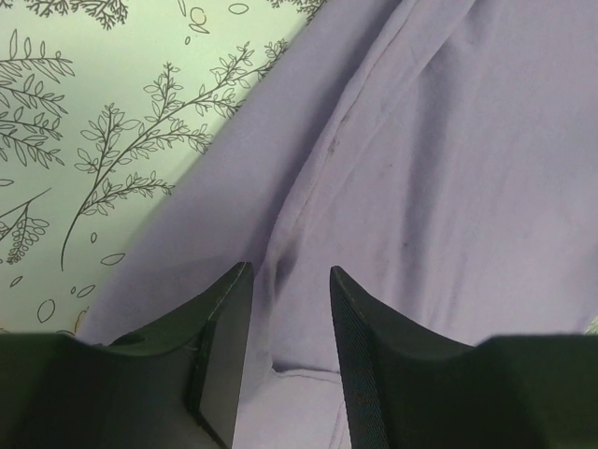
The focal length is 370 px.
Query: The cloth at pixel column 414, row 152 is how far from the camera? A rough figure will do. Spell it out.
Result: one hundred ninety-five millimetres
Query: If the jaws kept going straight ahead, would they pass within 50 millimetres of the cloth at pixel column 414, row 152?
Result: no
